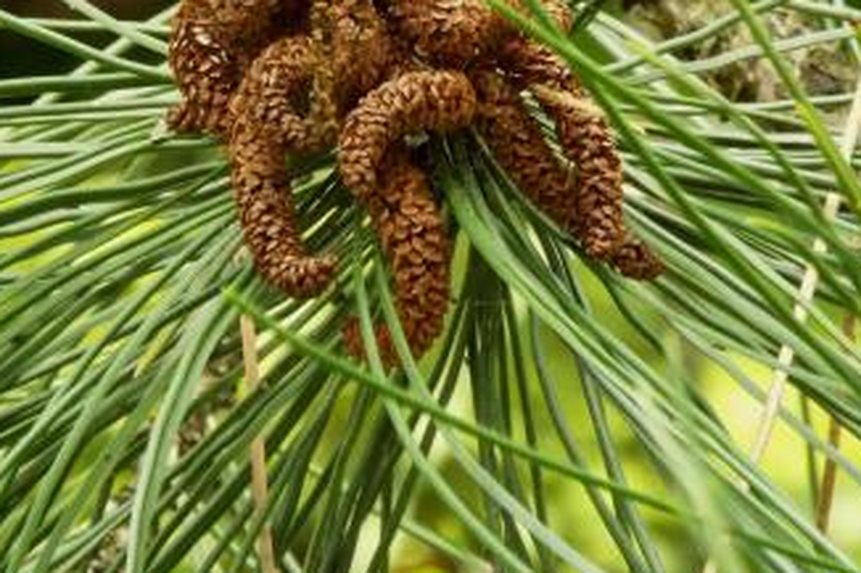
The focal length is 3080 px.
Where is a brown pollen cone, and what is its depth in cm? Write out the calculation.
Location: (410, 257)
Edge pixels: (405, 151), (413, 355)
Size in pixels = sqrt((413 - 405)**2 + (355 - 151)**2) = 204 px
Physical size ~ 2.7 cm
Depth = focal length * physical size / size in pixels = 3080 * 2.7 / 204 = 40.8 cm
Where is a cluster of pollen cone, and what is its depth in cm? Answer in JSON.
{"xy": [378, 80], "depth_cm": 41.1}
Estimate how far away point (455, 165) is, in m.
0.42
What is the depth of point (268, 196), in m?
0.41
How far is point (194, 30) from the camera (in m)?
0.42
